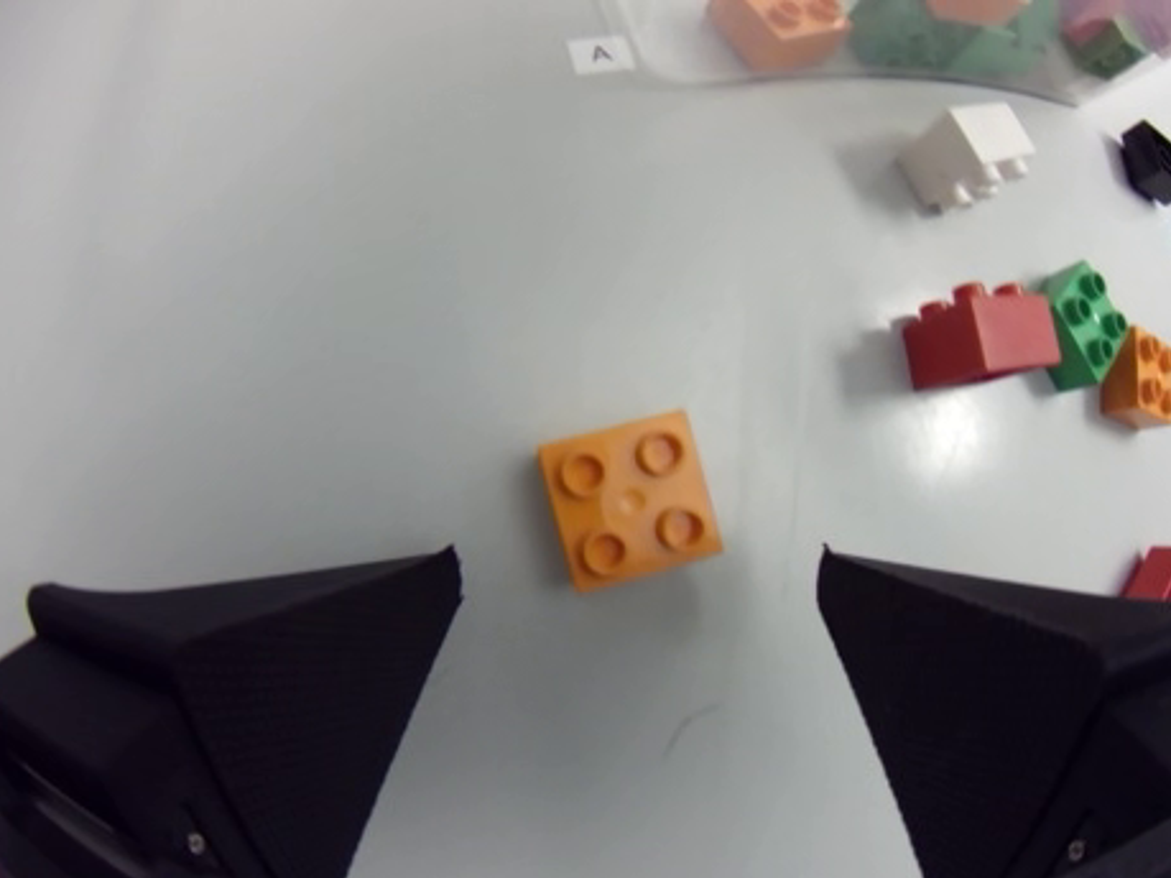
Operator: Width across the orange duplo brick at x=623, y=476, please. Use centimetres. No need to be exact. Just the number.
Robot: 3
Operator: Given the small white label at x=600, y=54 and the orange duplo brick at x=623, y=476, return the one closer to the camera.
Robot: orange duplo brick
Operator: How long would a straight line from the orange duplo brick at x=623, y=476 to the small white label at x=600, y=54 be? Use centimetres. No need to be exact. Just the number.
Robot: 13
